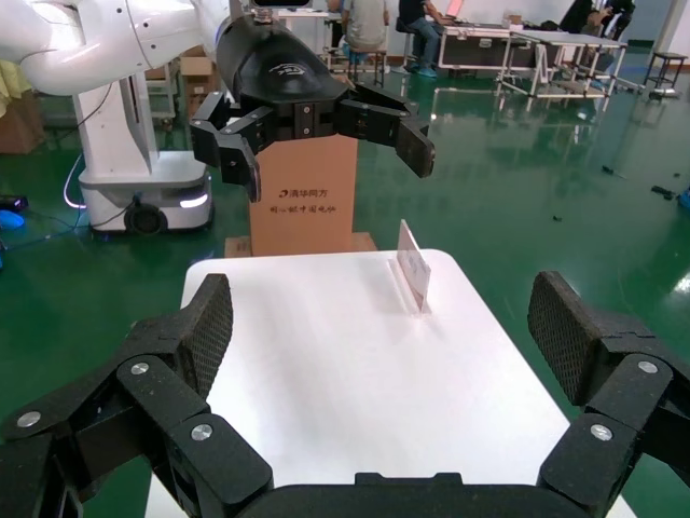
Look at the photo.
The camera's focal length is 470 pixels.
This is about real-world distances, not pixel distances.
**Question:** Report the point-to-point distance between the point at column 60, row 218 and the point at column 484, row 499. No need to be exact. Don't use digits.
**Answer:** Two hundred fifty-two centimetres.

**Question:** Looking at this photo, what's the depth of the point at column 14, row 368? No need to be exact. Don't use digits.
**Answer:** One hundred forty-three centimetres.

**Question:** Between the point at column 660, row 450 and the point at column 115, row 276, what's the distance? No need to be exact. Don't use digits.
**Answer:** One hundred ninety-five centimetres.

